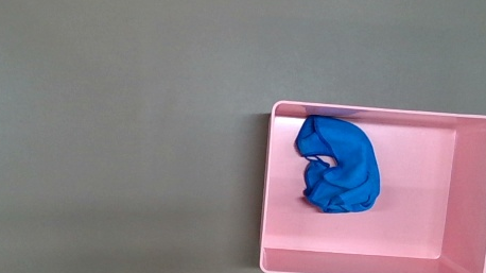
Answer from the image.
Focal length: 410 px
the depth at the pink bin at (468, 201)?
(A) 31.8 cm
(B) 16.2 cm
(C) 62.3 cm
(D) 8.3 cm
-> (C)
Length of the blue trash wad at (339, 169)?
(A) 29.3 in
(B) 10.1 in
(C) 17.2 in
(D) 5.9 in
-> (D)
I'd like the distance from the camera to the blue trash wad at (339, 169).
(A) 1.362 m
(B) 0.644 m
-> (B)
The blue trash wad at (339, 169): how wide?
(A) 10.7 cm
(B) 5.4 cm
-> (A)
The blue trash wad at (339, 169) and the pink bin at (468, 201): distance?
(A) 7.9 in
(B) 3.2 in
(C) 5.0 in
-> (A)
